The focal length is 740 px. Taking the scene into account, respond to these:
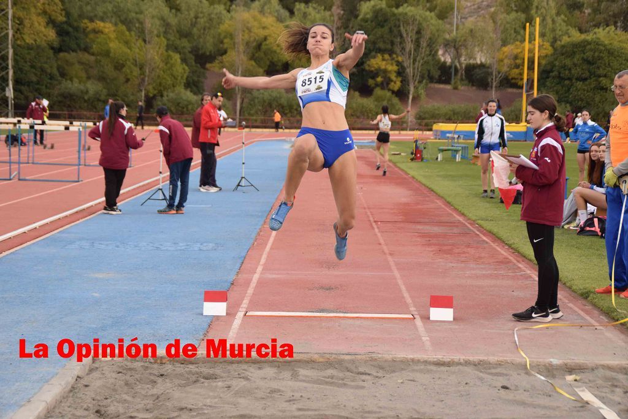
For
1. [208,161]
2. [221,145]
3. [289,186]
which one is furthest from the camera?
[221,145]

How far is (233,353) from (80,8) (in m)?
77.8

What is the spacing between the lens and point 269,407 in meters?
4.55

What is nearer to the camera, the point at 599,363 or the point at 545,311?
the point at 599,363

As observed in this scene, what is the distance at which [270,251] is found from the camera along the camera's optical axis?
9883mm

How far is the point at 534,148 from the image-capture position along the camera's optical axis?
6.69 metres

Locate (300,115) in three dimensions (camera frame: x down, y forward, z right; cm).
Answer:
(-767, 6056, -108)

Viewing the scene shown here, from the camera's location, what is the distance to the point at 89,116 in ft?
198

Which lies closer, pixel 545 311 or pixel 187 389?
pixel 187 389

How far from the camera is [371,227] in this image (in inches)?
483

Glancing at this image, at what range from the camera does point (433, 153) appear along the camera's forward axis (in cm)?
3300

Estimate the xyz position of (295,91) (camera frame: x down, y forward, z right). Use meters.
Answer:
(-1.05, 6.59, -0.16)

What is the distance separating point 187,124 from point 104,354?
54.1 meters

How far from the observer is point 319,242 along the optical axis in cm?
1076

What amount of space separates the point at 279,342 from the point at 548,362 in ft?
6.67

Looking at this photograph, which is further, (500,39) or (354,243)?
(500,39)

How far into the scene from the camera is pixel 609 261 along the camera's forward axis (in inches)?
297

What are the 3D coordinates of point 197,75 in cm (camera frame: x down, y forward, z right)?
(-1343, 7444, -1174)

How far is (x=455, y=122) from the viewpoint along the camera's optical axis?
6084cm

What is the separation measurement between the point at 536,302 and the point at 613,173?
5.27 feet

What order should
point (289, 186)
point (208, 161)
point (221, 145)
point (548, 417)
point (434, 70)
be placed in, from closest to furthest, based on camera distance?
point (548, 417) → point (289, 186) → point (208, 161) → point (221, 145) → point (434, 70)

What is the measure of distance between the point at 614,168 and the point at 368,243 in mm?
4187

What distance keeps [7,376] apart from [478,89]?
253 feet
